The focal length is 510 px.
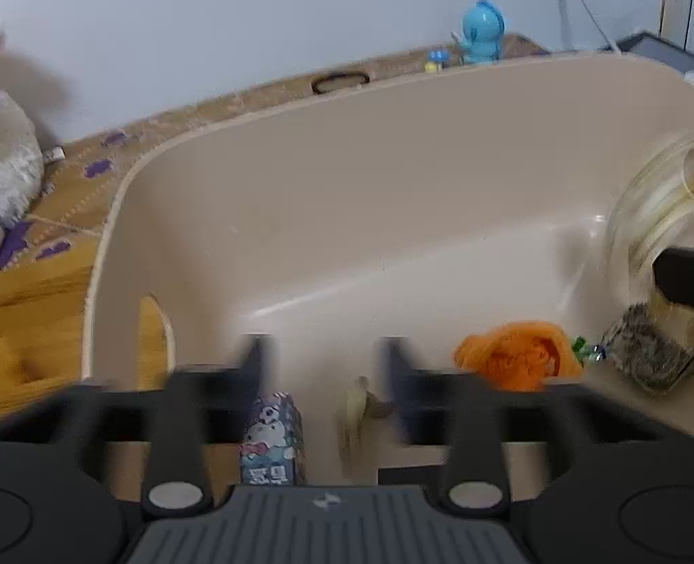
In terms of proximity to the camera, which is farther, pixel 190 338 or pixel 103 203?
pixel 103 203

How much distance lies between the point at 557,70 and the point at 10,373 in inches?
14.98

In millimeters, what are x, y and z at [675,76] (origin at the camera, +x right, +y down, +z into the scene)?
(184, -107, 223)

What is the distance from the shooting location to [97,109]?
479 millimetres

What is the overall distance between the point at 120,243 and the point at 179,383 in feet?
0.343

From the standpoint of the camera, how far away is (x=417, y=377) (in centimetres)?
11.0

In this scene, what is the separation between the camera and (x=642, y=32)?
623 millimetres

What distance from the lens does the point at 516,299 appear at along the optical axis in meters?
0.280

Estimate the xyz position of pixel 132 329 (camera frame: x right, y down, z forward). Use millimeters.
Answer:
(-77, 19, 172)

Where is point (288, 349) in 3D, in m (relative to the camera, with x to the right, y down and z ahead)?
(-0.031, 0.037, 0.276)

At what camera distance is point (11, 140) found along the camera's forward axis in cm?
38.4

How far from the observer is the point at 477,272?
0.295 meters

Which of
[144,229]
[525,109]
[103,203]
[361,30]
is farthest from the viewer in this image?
[361,30]

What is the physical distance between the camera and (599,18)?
60.3cm

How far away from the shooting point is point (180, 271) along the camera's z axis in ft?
0.790

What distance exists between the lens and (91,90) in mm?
463

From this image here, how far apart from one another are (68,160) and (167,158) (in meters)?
0.326

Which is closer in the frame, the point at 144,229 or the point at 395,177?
the point at 144,229

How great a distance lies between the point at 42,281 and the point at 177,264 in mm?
177

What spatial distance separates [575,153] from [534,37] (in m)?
0.412

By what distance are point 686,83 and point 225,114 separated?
41.5cm

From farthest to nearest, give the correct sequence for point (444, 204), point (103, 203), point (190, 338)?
1. point (103, 203)
2. point (444, 204)
3. point (190, 338)

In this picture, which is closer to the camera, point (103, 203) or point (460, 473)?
point (460, 473)
